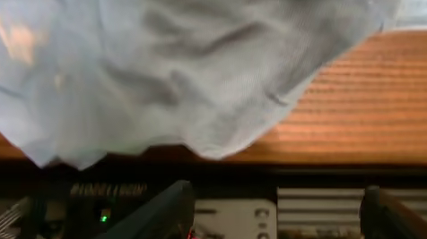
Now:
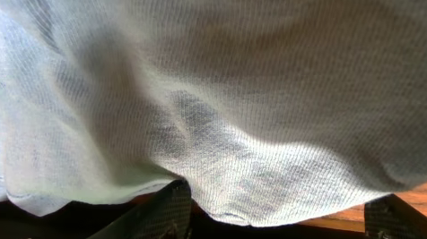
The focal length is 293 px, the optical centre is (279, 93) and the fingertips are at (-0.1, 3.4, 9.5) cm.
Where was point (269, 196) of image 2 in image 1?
[228, 129]
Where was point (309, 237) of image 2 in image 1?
[268, 168]
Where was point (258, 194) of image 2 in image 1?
[222, 129]
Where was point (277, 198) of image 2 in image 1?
[232, 129]
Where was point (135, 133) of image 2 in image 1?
[149, 98]
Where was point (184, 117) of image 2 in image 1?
[177, 84]
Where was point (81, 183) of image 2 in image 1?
[114, 139]
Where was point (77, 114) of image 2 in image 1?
[117, 92]
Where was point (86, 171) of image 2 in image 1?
[118, 130]
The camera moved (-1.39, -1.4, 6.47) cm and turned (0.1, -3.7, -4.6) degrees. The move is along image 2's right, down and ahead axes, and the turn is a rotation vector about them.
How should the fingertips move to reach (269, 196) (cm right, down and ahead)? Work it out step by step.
Same point in image 1: (228, 129)
Lens distortion: small
Without the rotation = (228, 129) rotated by (-0.1, 3.7, 4.6) degrees = (245, 126)
Disparity in y = 126 − 196 = -70 px
Pixels from centre = 126 − 93 = 33 px
Depth = (focal length × move down − pixels from centre × move ahead) / disparity = (293 × (-1.4) − 33 × 6.47) / (-70) = (-410.2 − 213.51) / (-70) = -623.71 / (-70) = 8.9 cm
Right of the camera = (x − centre x) × depth / focal length = (269 − 279) × 8.9 / 293 = -0.3 cm
Down from the camera = (y − centre y) × depth / focal length = (196 − 93) × 8.9 / 293 = 3.1 cm
From the fingertips = (right, down, depth) − fingertips = (-0.3, 3.1, 8.9) − (-0.1, 3.4, 9.5) = (-0.2, -0.3, -0.6) cm
Between the fingers? yes
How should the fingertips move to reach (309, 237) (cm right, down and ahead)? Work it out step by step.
Same point in image 1: (268, 168)
Lens distortion: small
Without the rotation = (268, 168) rotated by (-0.1, 3.7, 4.6) degrees = (281, 168)
Disparity in y = 168 − 237 = -69 px
Pixels from centre = 168 − 93 = 75 px
Depth = (focal length × move down − pixels from centre × move ahead) / disparity = (293 × (-1.4) − 75 × 6.47) / (-69) = (-410.2 − 485.25) / (-69) = -895.45 / (-69) = 13.0 cm
Right of the camera = (x − centre x) × depth / focal length = (309 − 279) × 13.0 / 293 = 1.3 cm
Down from the camera = (y − centre y) × depth / focal length = (237 − 93) × 13.0 / 293 = 6.4 cm
From the fingertips = (right, down, depth) − fingertips = (1.3, 6.4, 13.0) − (-0.1, 3.4, 9.5) = (1.4, 3.0, 3.5) cm
Between the fingers? no
